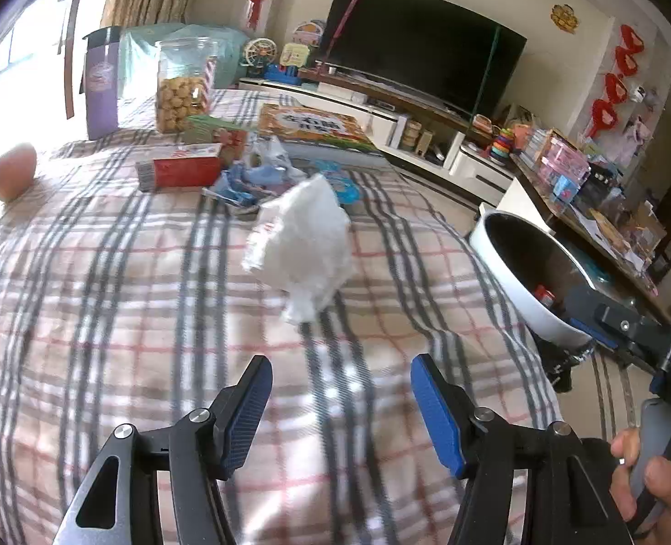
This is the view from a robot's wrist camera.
Input: Could you check if the spot at pixel (126,402) is closer to the camera than 18 centimeters? Format: JSON
Output: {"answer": true}
Input: Please report the distance between the lens and the spot at pixel (337,129). I need it in cm. Format: JSON
Output: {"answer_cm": 37.0}
Input: What depth would a depth sensor at the camera report for the spot at pixel (170,359)? I need it in cm. Format: JSON
Output: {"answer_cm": 13.6}
Input: Is the spot at pixel (490,314) nearer to the camera than the spot at pixel (393,450), or the other way round? Format: JSON
Output: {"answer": "spot at pixel (393,450)"}
